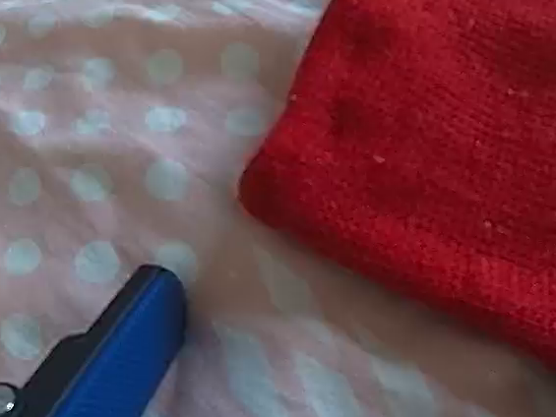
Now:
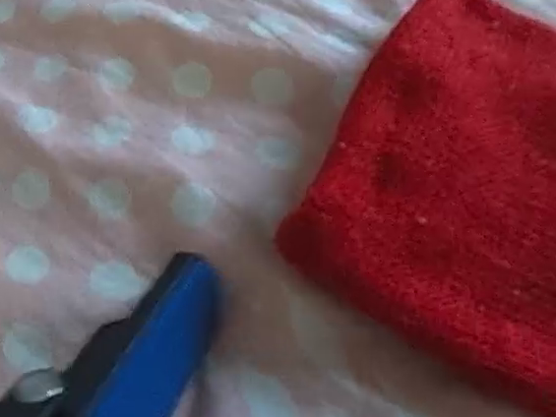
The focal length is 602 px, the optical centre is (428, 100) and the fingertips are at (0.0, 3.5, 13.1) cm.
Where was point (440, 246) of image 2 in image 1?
[402, 185]
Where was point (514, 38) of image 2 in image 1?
out of view
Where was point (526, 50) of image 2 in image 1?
out of view
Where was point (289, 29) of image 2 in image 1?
[252, 3]
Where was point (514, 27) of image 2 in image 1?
out of view
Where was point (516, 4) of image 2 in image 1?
out of view
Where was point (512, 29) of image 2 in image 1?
out of view
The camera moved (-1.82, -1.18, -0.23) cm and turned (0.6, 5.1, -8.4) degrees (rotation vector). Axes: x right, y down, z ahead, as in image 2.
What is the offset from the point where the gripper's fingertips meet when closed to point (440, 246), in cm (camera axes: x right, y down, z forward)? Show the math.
In image 1: (402, 185)
Lens distortion: small
Corrected for the turn = (402, 185) rotated by (-0.6, -5.1, 8.4) degrees = (335, 183)
Disparity in x = 335 - 440 = -105 px
Pixels from centre = 335 - 428 = -93 px
Depth = (focal length · move right - pixels from centre · move ahead) / disparity = (602 · (-1.82) - (-93) · (-0.23)) / (-105) = (-1095.64 - 21.39) / (-105) = -1117.03 / (-105) = 10.6 cm
Right of the camera = (x - centre x) · depth / focal length = (440 - 428) · 10.6 / 602 = 0.2 cm
Down from the camera = (y - centre y) · depth / focal length = (246 - 100) · 10.6 / 602 = 2.6 cm
Offset = (right, down, depth) - fingertips = (0.2, 2.6, 10.6) - (0.0, 3.5, 13.1) = (0.2, -0.9, -2.5) cm
Between the fingers? maybe
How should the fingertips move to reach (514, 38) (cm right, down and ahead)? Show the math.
In image 1: out of view, so can't triangulate
Estimated depth ≈ 14.1 cm
Right of the camera = (x - centre x) · depth / focal length = (514 - 428) · 14.1 / 602 = 2.0 cm
Down from the camera = (y - centre y) · depth / focal length = (38 - 100) · 14.1 / 602 = -1.5 cm
Offset = (right, down, depth) - fingertips = (2.0, -1.5, 14.1) - (0.0, 3.5, 13.1) = (2.0, -5.0, 1.0) cm
Between the fingers? no
